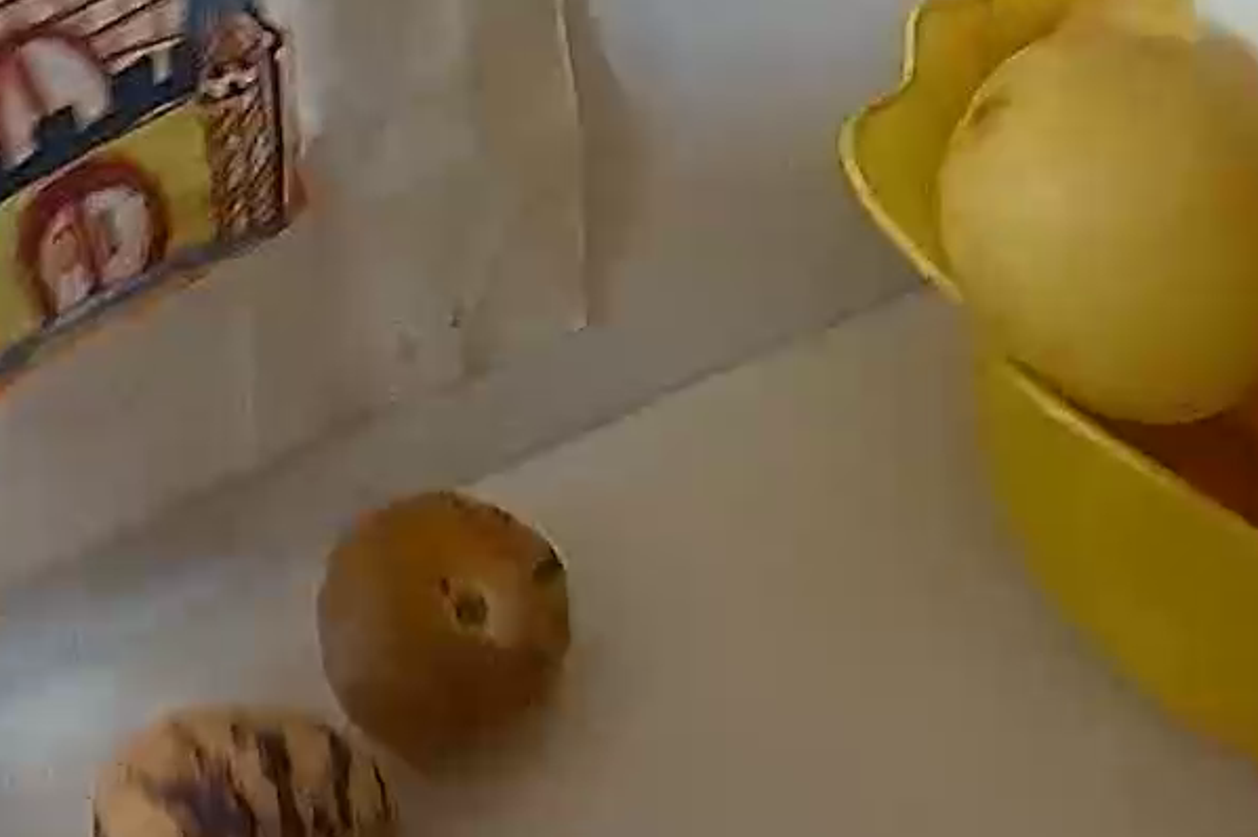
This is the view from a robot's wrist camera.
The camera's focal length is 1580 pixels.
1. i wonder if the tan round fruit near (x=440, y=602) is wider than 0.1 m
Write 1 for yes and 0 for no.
0
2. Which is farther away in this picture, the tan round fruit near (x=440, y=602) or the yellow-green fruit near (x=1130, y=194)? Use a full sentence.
Given the tan round fruit near (x=440, y=602) and the yellow-green fruit near (x=1130, y=194), the farther one from the lens is the tan round fruit.
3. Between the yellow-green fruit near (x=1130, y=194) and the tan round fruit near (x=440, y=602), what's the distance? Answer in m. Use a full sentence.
The direct distance between the yellow-green fruit near (x=1130, y=194) and the tan round fruit near (x=440, y=602) works out to 0.136 m.
